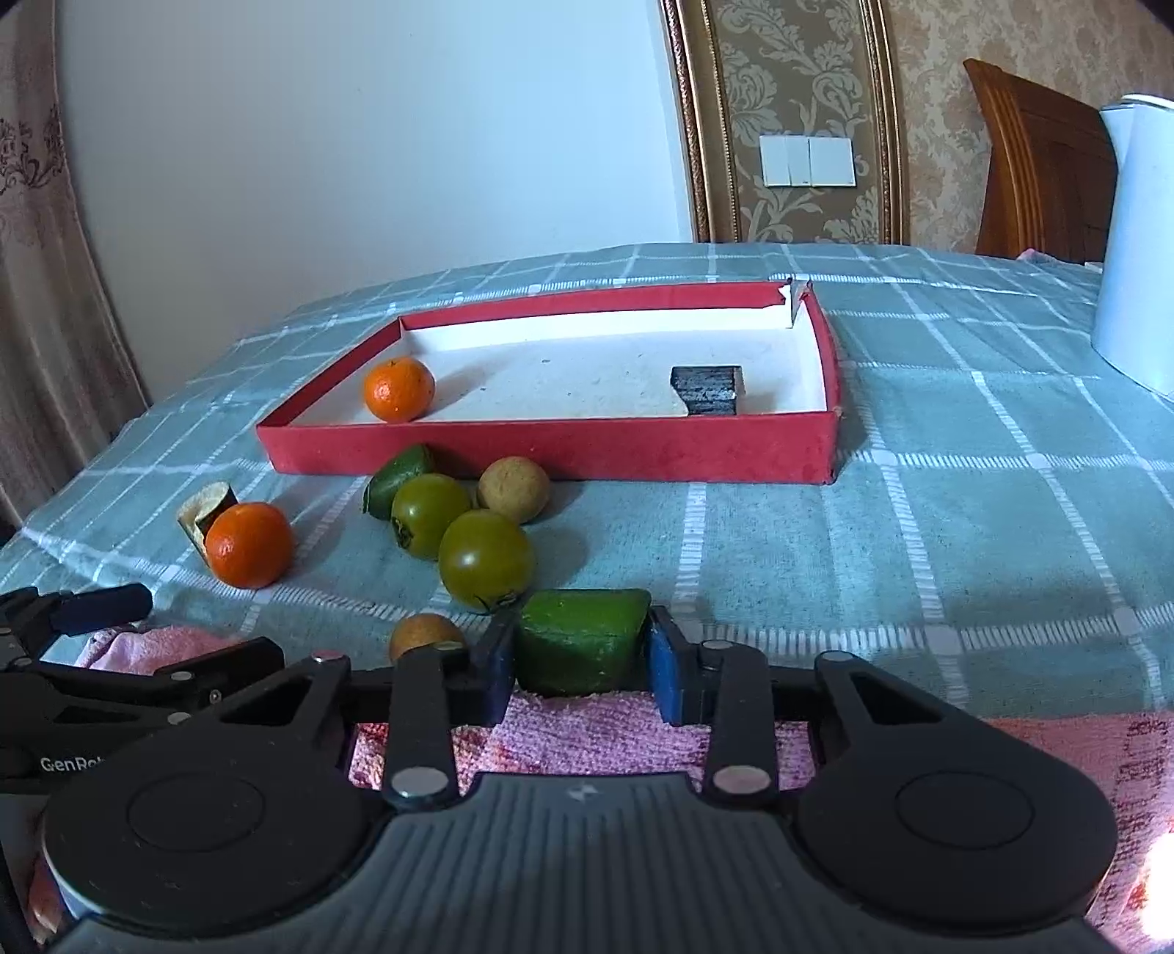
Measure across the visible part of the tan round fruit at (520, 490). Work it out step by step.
Actual span ~ 2.9 cm
Edges: (483, 472), (547, 504)
Span in pixels = sqrt((547 - 483)**2 + (504 - 472)**2) = 72 px
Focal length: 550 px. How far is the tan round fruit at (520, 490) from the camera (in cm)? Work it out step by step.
Depth = focal length * actual span / span in pixels = 550 * 2.9 / 72 = 22.2 cm
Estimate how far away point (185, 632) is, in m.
0.179
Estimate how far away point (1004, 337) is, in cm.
31.7
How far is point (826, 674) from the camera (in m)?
0.079
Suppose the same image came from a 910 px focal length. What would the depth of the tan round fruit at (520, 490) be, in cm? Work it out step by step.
Depth = focal length * actual span / span in pixels = 910 * 2.9 / 72 = 36.7 cm
